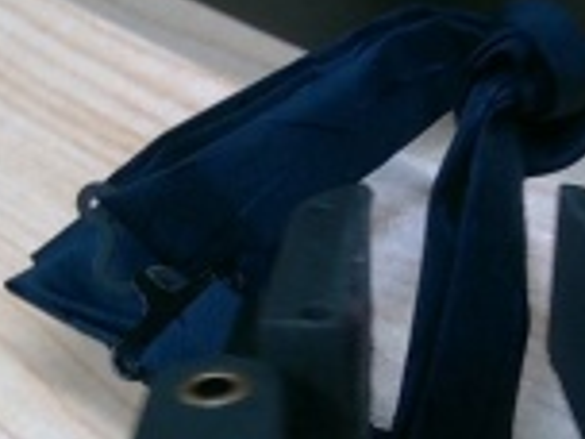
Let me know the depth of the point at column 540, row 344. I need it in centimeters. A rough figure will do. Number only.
13
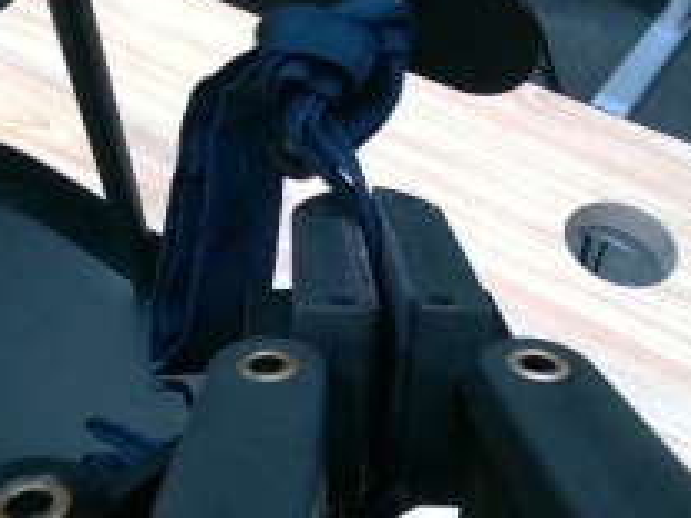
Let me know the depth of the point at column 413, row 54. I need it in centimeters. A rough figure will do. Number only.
13
